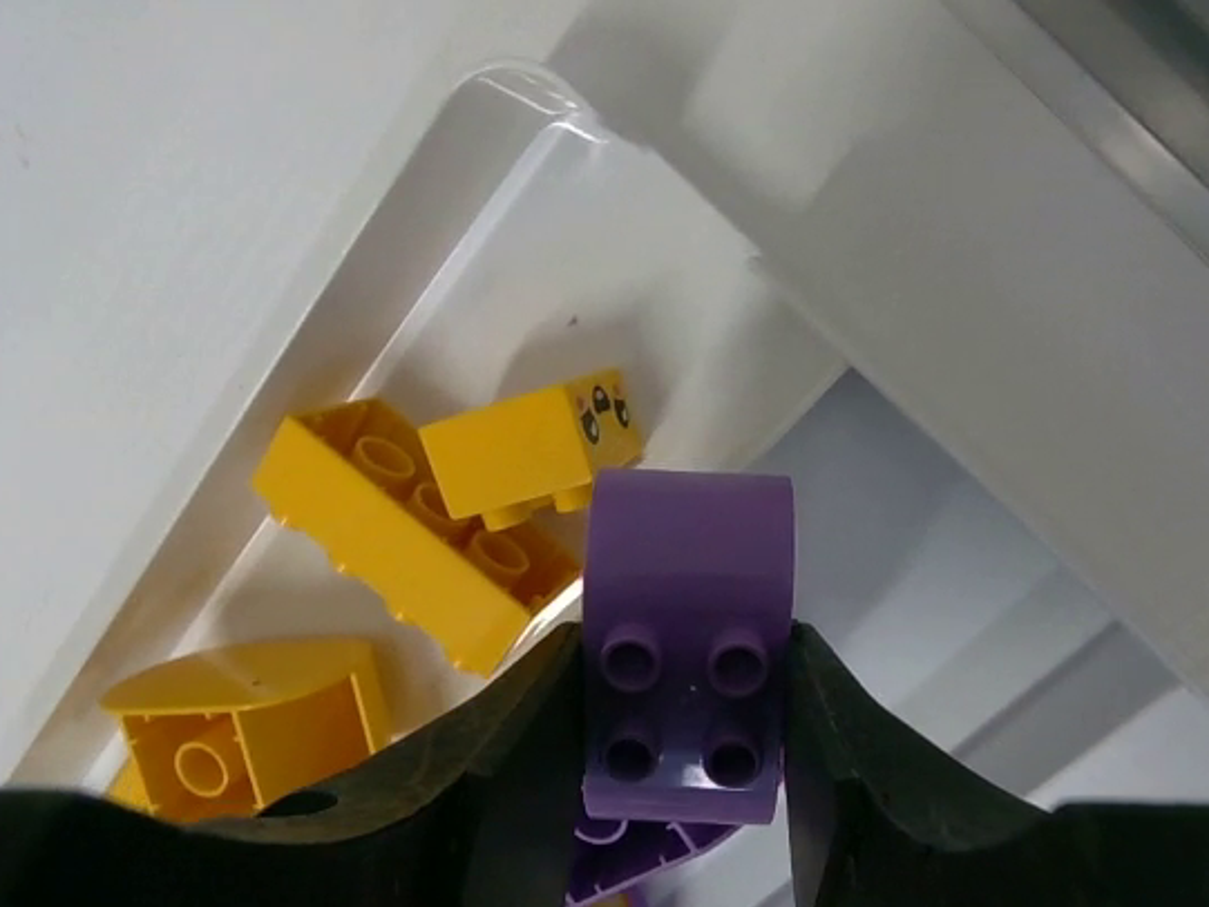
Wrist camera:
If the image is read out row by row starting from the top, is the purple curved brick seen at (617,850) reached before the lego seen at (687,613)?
no

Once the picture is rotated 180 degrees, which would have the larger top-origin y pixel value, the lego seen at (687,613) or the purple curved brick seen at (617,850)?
the lego

